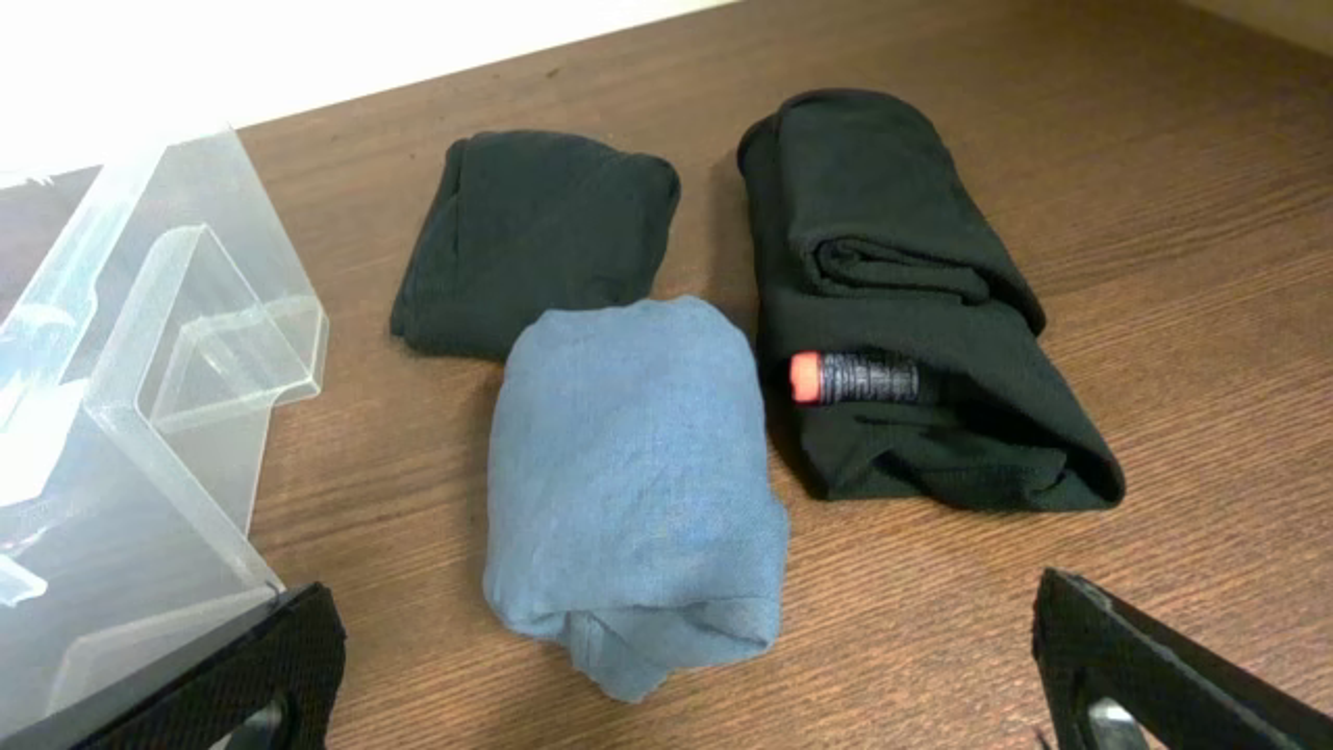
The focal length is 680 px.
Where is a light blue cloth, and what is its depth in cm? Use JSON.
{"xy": [636, 553], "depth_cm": 18.2}
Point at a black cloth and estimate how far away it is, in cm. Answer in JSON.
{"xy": [886, 271], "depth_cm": 25.8}
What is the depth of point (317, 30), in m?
0.511
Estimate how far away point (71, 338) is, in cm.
14.9
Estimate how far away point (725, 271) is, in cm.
34.7
